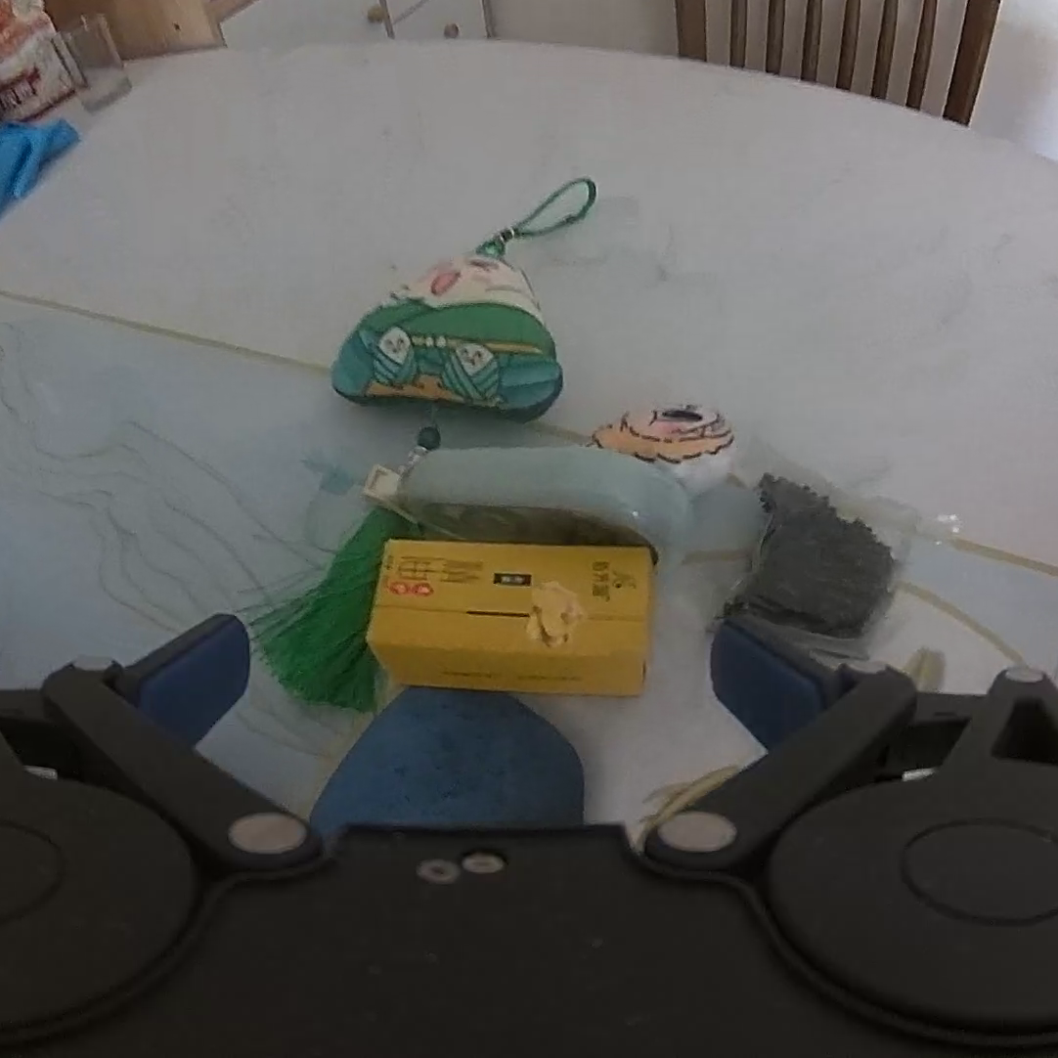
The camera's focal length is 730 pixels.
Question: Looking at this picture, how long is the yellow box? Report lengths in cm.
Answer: 7.0 centimetres

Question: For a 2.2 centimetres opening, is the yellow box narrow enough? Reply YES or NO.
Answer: NO

